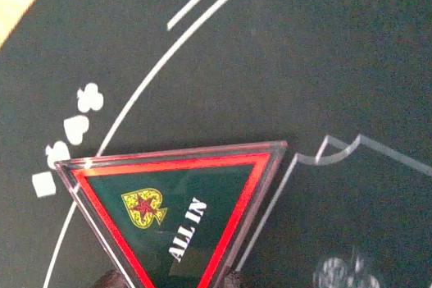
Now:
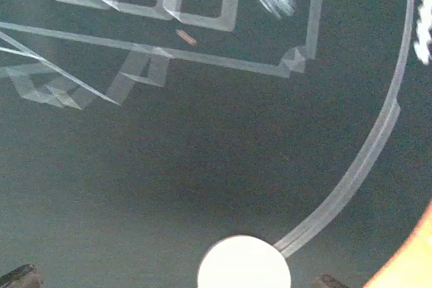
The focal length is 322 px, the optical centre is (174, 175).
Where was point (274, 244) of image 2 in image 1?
out of view
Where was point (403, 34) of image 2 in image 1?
out of view
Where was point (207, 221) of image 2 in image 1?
out of view
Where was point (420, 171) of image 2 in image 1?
out of view
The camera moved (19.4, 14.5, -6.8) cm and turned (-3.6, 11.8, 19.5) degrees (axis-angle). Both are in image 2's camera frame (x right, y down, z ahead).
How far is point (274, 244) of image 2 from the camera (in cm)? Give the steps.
Match in image 1: out of view, so can't triangulate
Depth by eye ≈ 18.1 cm
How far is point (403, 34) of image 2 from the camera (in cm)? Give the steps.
Match in image 1: out of view, so can't triangulate
Depth by eye ≈ 19.2 cm
